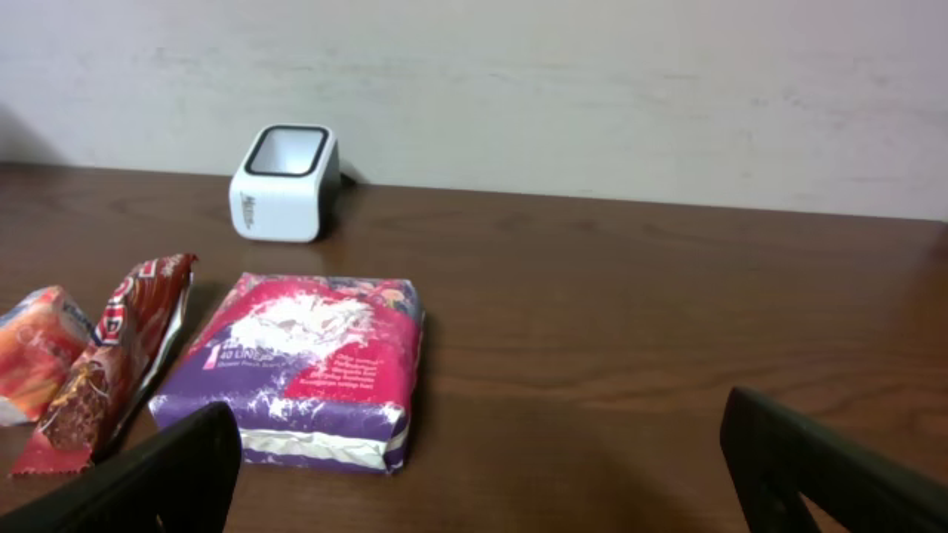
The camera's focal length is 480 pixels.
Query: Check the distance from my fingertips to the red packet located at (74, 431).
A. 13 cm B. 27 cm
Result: B
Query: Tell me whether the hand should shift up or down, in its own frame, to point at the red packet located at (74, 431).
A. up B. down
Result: B
